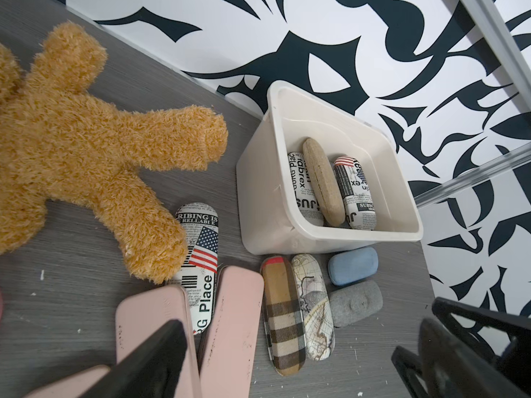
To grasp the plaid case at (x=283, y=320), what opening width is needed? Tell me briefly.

The plaid case at (x=283, y=320) measures 0.058 m across.

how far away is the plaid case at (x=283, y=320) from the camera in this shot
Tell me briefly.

The estimated depth of the plaid case at (x=283, y=320) from the camera is 0.358 m.

